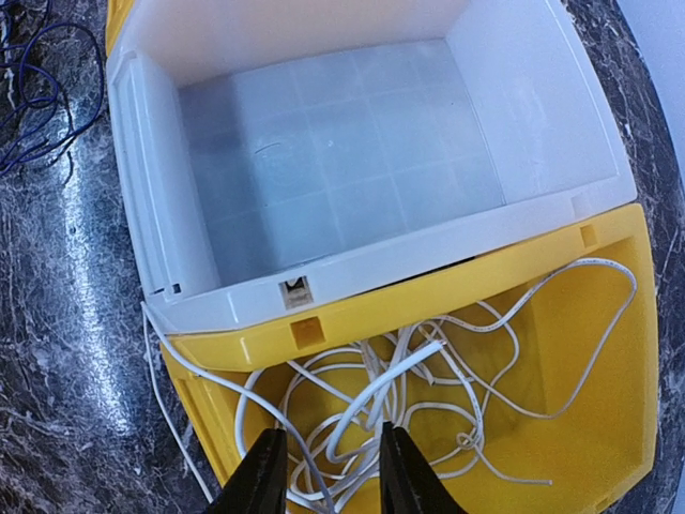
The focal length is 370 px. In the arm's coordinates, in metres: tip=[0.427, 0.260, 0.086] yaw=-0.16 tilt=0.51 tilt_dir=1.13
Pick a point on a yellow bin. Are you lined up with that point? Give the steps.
Yellow bin: at (595, 450)
Where the gripper would land: (312, 378)
Gap right in the picture ≈ 0.120 m
Gap up in the picture ≈ -0.035 m
Picture right, in the arm's axes = (cos(yaw), sin(yaw)) = (cos(-0.16), sin(-0.16)) = (0.987, -0.159)
Picture up, in the arm's axes = (-sin(yaw), cos(yaw)) = (0.159, 0.987)
Move = gap right · picture right + gap up · picture up = 0.120 · (0.987, -0.159) + (-0.035) · (0.159, 0.987) = (0.113, -0.054) m
New position = tip + move = (0.427, 0.260) + (0.113, -0.054) = (0.540, 0.206) m
Distance to move = √(0.113² + (-0.054)²) = 0.125 m
Lined up (within 0.02 m)? 0.125 ≥ 0.02, so no
